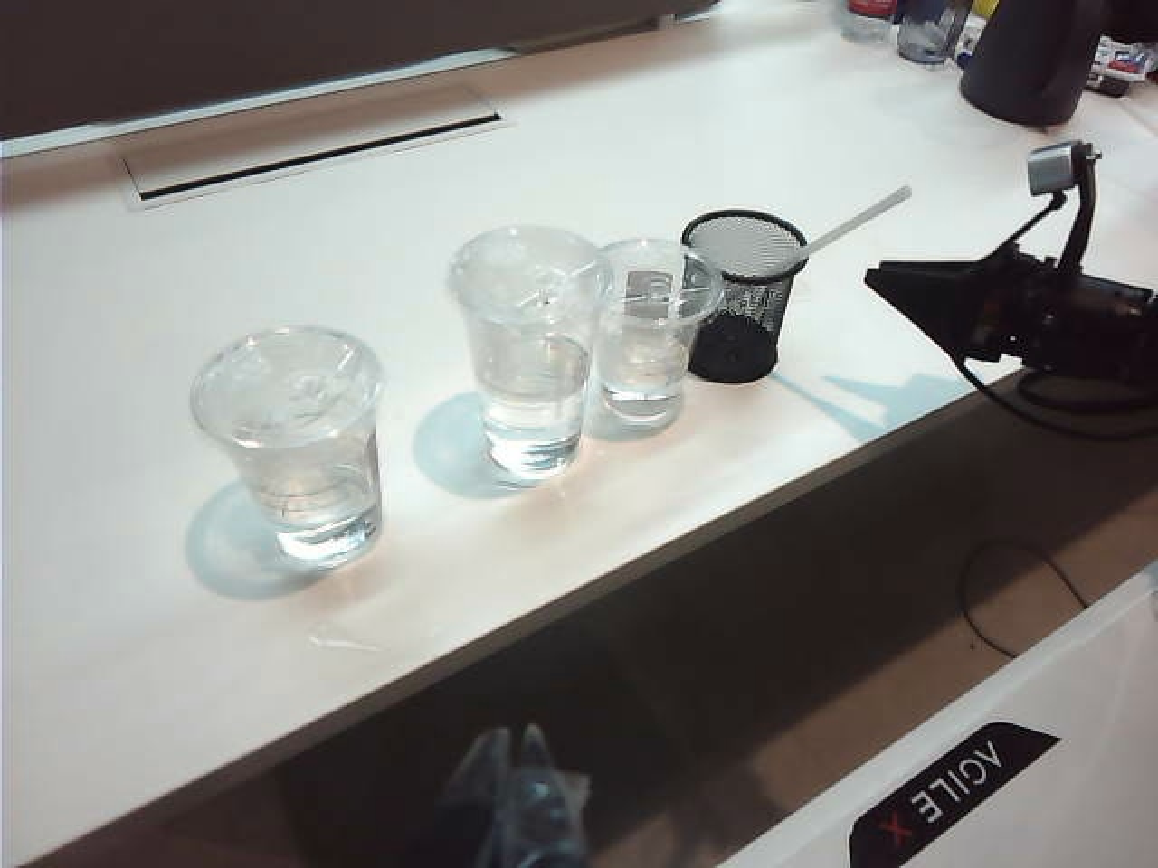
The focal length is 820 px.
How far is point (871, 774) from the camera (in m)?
0.418
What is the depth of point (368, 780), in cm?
112.4
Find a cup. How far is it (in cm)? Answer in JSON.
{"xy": [286, 398], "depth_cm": 43.1}
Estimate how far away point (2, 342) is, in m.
0.631
